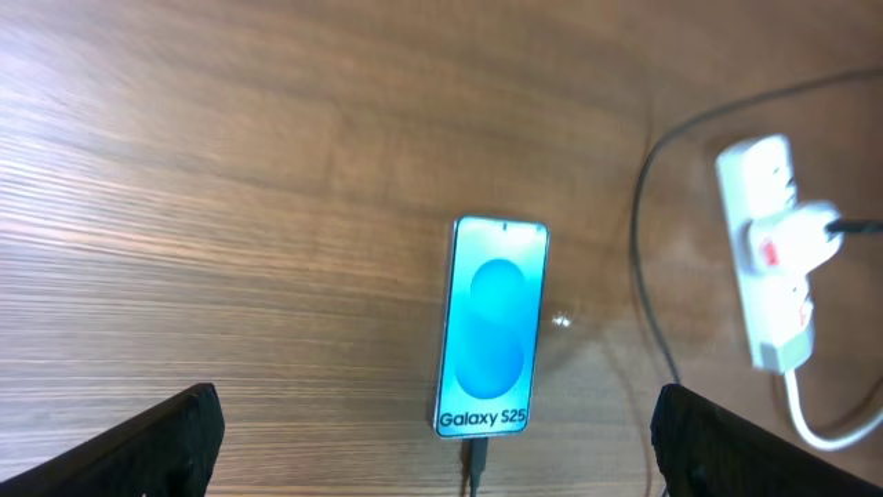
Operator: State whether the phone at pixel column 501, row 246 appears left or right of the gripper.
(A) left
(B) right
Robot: (B)
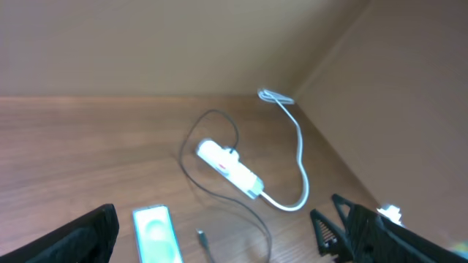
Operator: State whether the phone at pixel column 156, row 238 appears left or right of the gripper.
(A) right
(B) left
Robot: (B)
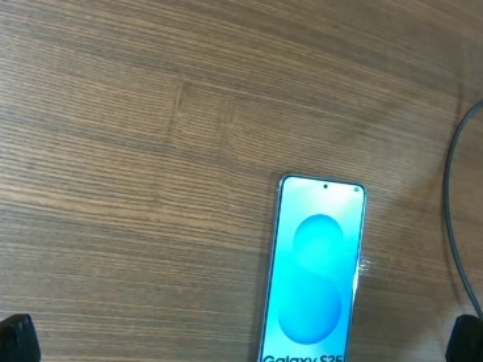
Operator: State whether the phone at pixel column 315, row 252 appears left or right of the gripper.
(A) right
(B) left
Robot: (A)
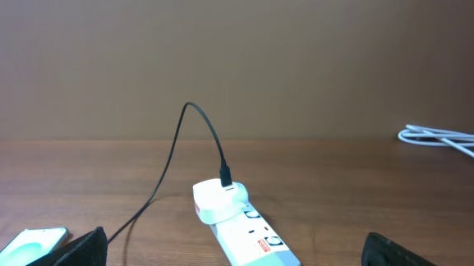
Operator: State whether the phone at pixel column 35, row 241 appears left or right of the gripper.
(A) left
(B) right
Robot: (A)
